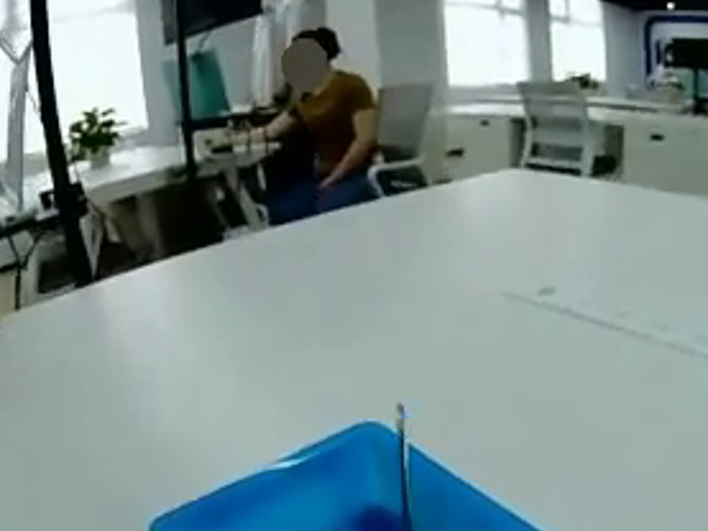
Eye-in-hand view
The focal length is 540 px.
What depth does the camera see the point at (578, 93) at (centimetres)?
256.1 cm
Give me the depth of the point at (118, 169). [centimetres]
228.1 cm
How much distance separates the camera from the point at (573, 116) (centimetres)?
263.3 cm
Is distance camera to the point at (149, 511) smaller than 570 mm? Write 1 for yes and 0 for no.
1
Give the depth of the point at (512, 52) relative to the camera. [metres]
5.432 m
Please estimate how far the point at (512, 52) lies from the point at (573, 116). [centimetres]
324.8 cm
